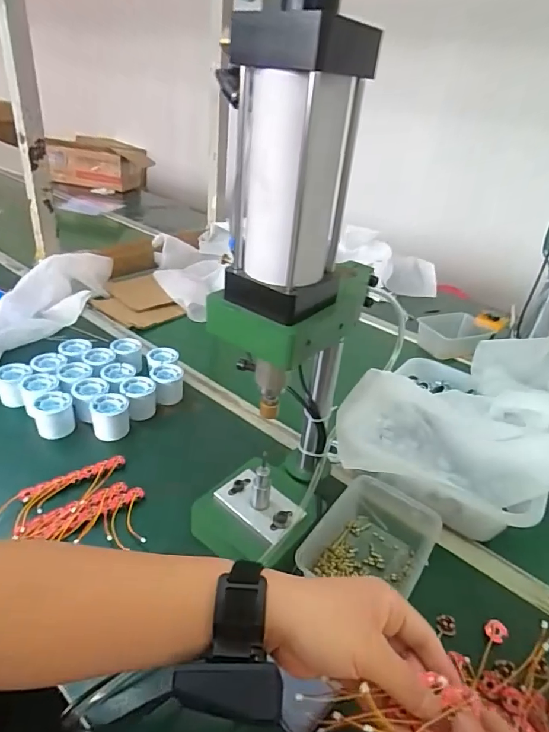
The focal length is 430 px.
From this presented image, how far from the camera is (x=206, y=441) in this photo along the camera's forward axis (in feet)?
2.496

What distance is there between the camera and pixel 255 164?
0.385 metres

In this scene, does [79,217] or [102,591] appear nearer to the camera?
[102,591]

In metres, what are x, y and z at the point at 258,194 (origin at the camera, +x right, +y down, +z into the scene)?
(-0.015, -0.166, 0.420)

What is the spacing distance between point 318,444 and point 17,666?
0.368 meters

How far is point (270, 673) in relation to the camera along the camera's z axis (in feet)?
0.916

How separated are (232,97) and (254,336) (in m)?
0.173

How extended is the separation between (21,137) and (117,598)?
3.083ft

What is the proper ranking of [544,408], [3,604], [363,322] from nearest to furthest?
[3,604] < [544,408] < [363,322]

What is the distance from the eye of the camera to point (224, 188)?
1.589 m

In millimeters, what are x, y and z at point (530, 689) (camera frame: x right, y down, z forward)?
(241, 305, 409)

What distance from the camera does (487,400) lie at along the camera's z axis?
0.689 m

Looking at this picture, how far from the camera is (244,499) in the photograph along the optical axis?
532 millimetres

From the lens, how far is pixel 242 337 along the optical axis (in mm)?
362

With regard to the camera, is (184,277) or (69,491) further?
(184,277)

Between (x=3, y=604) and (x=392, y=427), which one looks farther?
(x=392, y=427)

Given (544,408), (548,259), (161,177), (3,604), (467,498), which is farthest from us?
(161,177)

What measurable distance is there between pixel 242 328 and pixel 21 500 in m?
0.404

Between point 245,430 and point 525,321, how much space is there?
0.617m

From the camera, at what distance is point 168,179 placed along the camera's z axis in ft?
7.474

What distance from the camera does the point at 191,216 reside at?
2.070 metres

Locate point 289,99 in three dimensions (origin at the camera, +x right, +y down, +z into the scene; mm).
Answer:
(10, -178, 290)

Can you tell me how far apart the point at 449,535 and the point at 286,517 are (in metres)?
0.229
